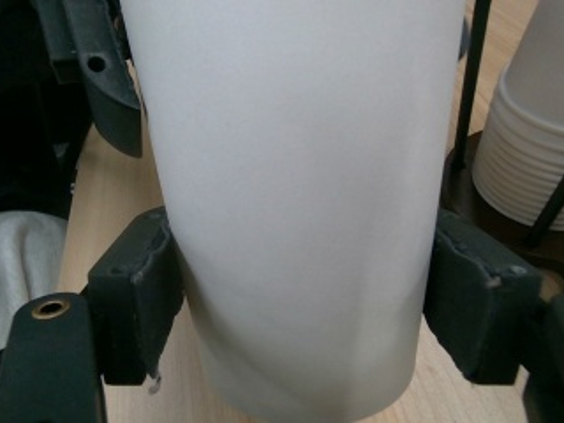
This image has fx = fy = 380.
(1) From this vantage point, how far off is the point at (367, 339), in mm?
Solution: The distance between the lens and the point at (367, 339) is 77 mm.
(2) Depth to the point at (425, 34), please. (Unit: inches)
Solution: The point at (425, 34) sits 2.2 in from the camera.
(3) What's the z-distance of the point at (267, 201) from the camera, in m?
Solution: The z-distance from the camera to the point at (267, 201) is 0.062 m.
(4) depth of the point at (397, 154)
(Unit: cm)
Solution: The distance between the lens and the point at (397, 154) is 6.2 cm.
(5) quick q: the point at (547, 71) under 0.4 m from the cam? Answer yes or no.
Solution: Yes
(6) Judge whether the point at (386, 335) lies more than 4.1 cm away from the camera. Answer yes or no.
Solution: Yes
